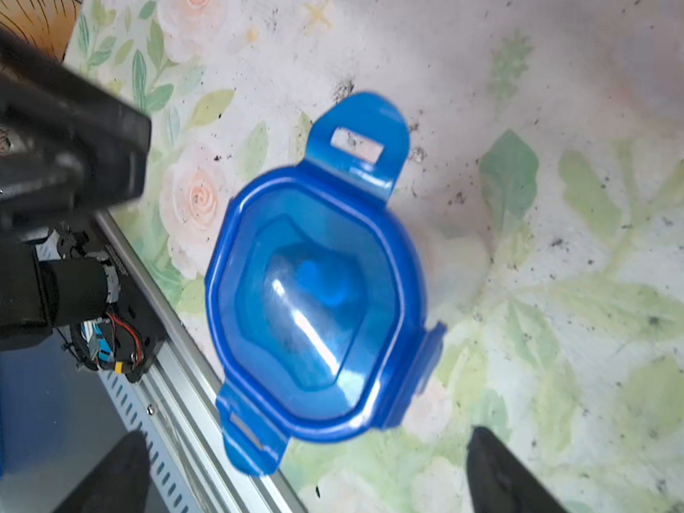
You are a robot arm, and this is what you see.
Q: What up/down adjustment of the end effector, in its own frame, centers it on the blue lid?
A: up 0.002 m
Q: I need to line up with the blue lid. How far sideways?
A: right 0.002 m
Q: How much reach is still needed along the approach axis to get level with the blue lid?
A: 0.057 m
